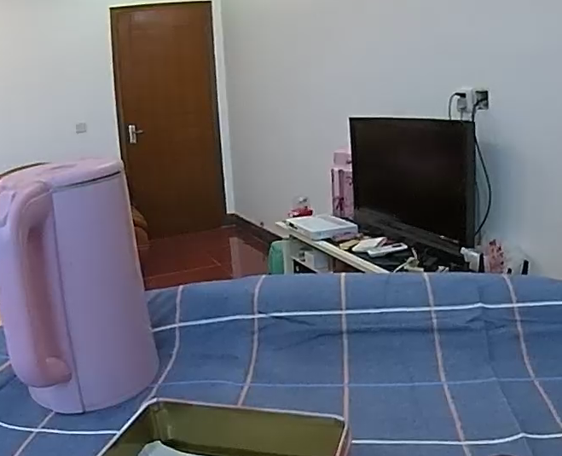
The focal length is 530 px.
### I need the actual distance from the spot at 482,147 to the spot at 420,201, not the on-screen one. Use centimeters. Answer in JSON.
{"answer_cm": 32}

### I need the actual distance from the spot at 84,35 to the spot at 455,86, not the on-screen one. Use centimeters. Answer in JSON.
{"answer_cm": 328}

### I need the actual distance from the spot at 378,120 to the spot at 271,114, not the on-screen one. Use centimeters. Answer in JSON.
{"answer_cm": 163}

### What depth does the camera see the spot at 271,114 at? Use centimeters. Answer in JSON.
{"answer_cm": 363}

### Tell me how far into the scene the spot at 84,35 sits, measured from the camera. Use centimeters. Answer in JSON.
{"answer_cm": 395}

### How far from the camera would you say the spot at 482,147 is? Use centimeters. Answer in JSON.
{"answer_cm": 178}

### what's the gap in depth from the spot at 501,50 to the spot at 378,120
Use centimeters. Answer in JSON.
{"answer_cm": 50}

